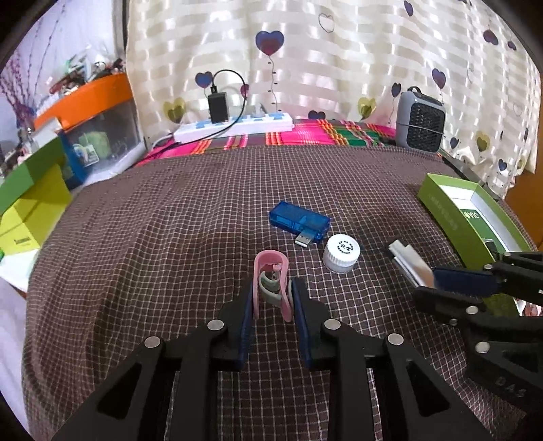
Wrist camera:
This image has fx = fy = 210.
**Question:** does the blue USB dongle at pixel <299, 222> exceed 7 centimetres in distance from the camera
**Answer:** Yes.

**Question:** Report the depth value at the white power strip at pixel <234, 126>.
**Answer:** 38.2 centimetres.

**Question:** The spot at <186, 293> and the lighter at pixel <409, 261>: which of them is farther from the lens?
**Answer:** The spot at <186, 293>, I'd say.

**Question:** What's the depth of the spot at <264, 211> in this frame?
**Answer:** Looks like 21.3 centimetres.

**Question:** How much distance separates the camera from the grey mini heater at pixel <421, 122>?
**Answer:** Estimated at 28.7 centimetres.

